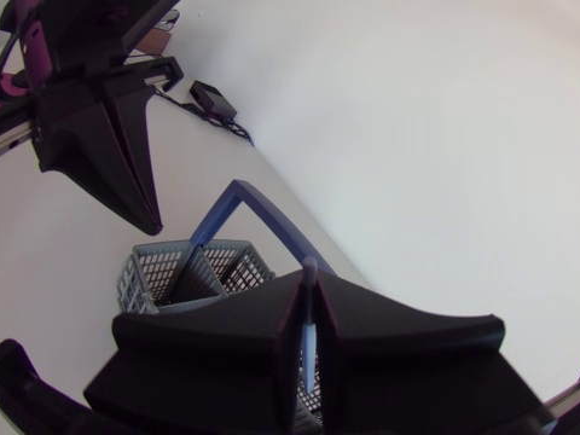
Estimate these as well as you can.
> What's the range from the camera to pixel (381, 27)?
673 mm
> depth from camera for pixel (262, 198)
221 mm
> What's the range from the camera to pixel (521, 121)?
455 mm
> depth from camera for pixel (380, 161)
696 mm
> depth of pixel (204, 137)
779 mm
